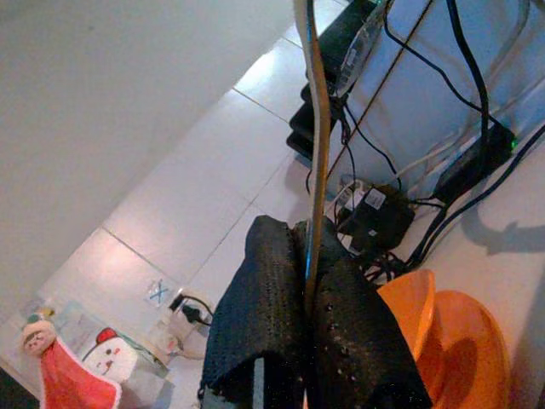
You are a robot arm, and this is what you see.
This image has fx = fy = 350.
The spot at [375, 16] is at a depth of 0.422 m.
The spot at [511, 312] is at a depth of 0.266 m.
The spot at [63, 293] is at a depth of 0.797 m.
